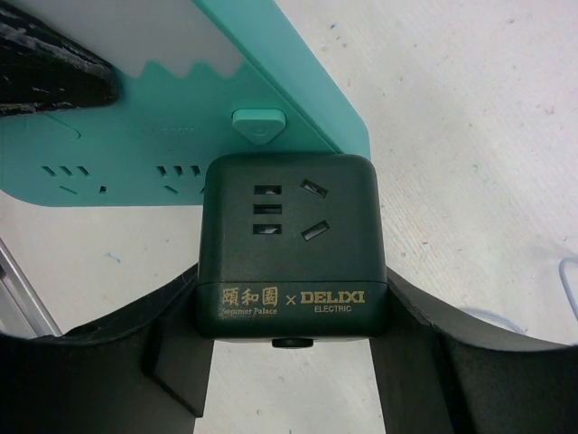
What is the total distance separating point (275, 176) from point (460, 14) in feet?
0.84

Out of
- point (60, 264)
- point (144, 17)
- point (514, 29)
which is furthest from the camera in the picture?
point (60, 264)

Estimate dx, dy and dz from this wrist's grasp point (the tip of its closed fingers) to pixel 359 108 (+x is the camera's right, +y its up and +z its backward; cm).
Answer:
(5.2, 10.8, -13.3)

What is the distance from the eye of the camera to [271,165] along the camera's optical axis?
111mm

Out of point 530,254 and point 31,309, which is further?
point 31,309

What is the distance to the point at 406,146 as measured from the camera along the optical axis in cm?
27.9

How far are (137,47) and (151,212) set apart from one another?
0.24m

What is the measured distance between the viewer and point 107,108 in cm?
9.9

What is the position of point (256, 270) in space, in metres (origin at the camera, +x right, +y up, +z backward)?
(-0.011, -0.013, -0.100)

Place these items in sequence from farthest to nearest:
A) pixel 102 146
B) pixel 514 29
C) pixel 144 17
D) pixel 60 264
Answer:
pixel 60 264 > pixel 514 29 > pixel 102 146 > pixel 144 17

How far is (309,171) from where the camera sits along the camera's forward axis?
0.11 m

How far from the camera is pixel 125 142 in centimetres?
11.1

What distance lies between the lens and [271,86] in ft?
0.30

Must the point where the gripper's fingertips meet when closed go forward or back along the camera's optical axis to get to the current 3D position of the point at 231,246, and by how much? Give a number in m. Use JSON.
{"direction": "back", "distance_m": 0.047}

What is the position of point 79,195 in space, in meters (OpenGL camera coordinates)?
(-0.087, 0.011, -0.141)

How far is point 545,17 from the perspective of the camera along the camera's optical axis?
264 mm

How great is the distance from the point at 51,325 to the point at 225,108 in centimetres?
32.4

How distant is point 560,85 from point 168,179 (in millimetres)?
294

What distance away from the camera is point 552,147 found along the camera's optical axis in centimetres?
26.7

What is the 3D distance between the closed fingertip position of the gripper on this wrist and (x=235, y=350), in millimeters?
184

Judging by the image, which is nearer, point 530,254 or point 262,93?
point 262,93

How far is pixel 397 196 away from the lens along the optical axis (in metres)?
0.28

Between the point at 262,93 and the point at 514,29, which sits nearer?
the point at 262,93

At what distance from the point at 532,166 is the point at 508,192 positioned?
2.6cm

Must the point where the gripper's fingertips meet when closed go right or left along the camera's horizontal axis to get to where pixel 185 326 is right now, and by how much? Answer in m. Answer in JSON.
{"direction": "left", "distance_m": 0.029}

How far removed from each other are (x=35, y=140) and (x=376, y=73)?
24.2cm

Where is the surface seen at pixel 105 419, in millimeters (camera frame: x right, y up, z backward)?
(-34, -35, -62)
